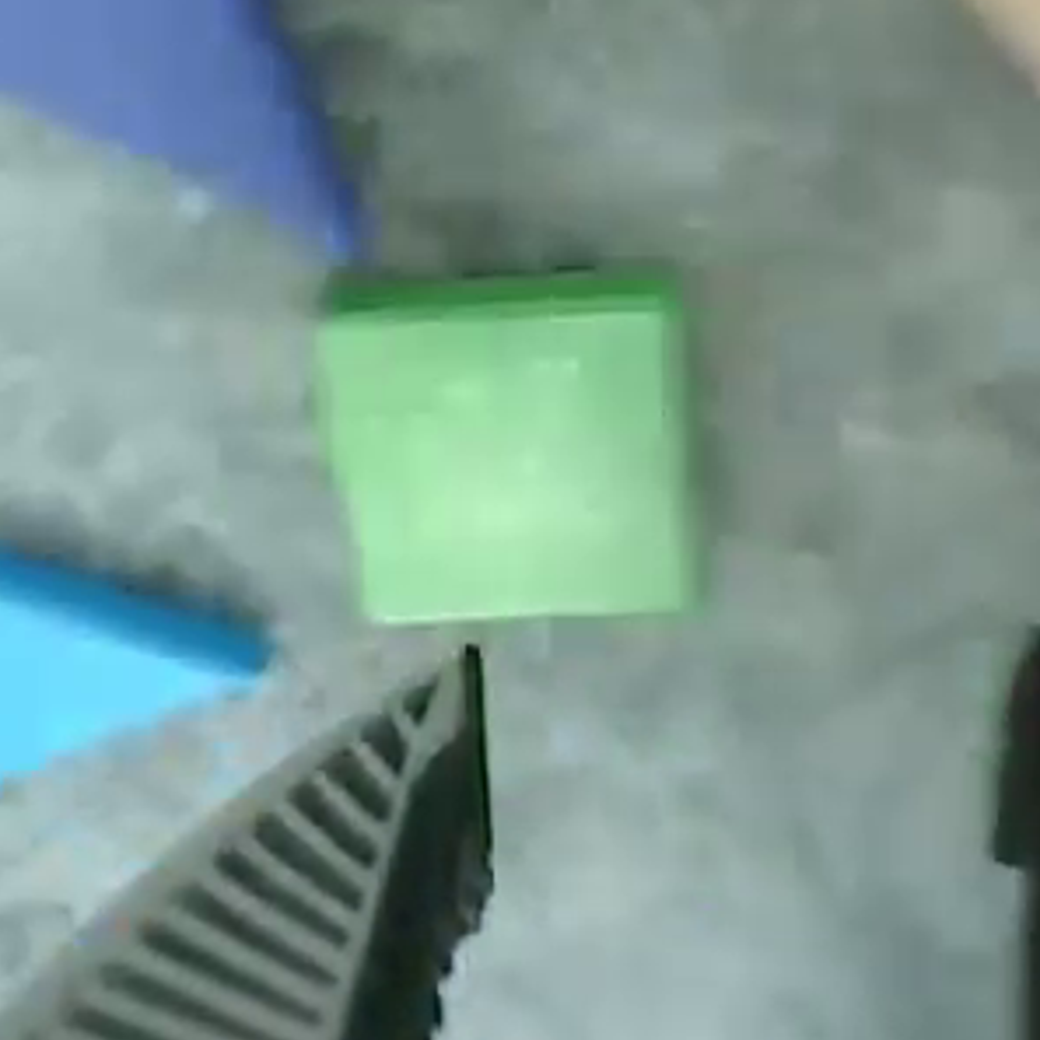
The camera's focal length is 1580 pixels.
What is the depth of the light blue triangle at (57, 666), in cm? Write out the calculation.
Physical size ≈ 2.2 cm
Edge pixels: (10, 549), (88, 744)
Size in the image = sqrt((88 - 10)^2 + (744 - 549)^2) = 210 px
Depth = focal length * physical size / size in the image = 1580 * 2.2 / 210 = 16.6 cm
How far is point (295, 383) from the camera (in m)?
0.163
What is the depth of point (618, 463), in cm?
15.3
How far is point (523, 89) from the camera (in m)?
0.152
